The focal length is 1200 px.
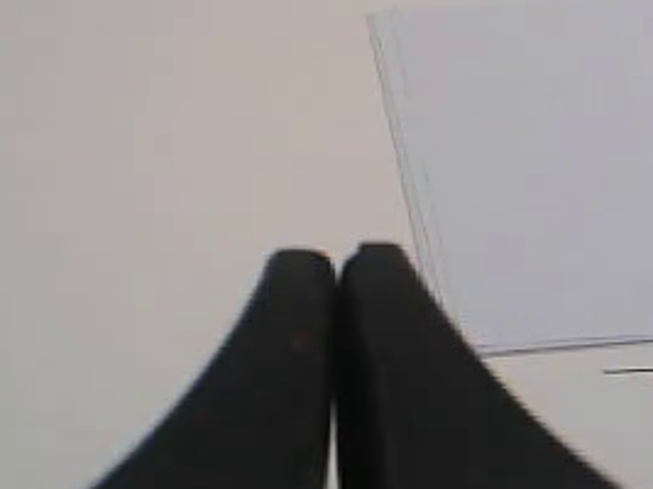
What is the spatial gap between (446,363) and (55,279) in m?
0.330

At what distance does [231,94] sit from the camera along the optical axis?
488mm

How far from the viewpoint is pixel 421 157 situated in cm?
45.2

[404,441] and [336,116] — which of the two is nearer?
[404,441]

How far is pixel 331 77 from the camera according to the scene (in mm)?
495

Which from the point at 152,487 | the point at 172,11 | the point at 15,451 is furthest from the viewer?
the point at 172,11

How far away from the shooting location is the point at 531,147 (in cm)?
45.4

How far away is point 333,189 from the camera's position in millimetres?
439

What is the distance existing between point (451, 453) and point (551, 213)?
351mm

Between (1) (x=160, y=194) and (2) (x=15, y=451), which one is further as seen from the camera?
(1) (x=160, y=194)

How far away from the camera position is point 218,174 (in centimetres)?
44.7

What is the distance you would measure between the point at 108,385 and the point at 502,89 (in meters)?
0.203

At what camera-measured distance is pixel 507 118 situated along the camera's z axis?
46.9cm

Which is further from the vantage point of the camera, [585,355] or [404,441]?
[585,355]

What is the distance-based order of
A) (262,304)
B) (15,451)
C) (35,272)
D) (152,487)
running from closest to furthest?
(152,487) → (262,304) → (15,451) → (35,272)

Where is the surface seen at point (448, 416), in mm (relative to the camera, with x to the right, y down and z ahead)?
(8, 12, 87)

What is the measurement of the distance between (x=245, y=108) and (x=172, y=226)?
0.240ft

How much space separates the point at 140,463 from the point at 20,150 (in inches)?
15.72

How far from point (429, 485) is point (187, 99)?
16.53 inches

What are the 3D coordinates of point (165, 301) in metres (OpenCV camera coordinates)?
(-0.053, 0.018, 0.400)

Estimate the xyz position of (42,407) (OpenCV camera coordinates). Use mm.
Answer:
(-84, 47, 369)

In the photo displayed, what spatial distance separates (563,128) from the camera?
46.2 centimetres

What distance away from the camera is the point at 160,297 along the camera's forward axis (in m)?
0.401
